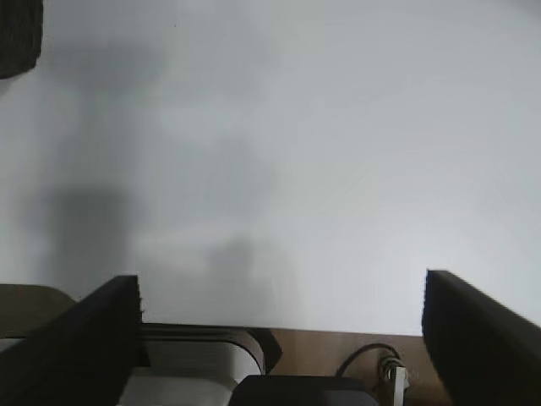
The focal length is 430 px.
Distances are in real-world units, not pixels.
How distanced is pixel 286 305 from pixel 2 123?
26.5 centimetres

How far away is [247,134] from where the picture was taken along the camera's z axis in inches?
13.41

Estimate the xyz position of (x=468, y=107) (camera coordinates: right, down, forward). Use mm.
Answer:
(153, -67, 342)

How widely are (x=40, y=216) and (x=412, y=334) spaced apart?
28.7 cm

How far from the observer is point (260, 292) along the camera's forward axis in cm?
31.7

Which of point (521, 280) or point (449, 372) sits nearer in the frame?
point (449, 372)

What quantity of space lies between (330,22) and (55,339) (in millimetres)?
332

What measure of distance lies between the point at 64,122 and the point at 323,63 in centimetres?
21.1

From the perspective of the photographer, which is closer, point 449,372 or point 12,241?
point 449,372

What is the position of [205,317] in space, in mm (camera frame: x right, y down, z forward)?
(-49, 90, 315)

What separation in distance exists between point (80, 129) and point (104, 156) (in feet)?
0.097

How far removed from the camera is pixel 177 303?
12.50 inches

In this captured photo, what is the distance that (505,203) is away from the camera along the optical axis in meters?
0.326

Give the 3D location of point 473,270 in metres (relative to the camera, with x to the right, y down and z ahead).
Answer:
(0.145, 0.056, 0.317)

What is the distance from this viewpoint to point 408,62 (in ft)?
1.149

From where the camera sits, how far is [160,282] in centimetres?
32.0

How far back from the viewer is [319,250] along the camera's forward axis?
12.68 inches

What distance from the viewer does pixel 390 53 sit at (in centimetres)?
35.2

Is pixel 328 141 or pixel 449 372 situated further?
pixel 328 141

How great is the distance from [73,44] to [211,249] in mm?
202

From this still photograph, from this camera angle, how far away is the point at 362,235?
1.062 feet
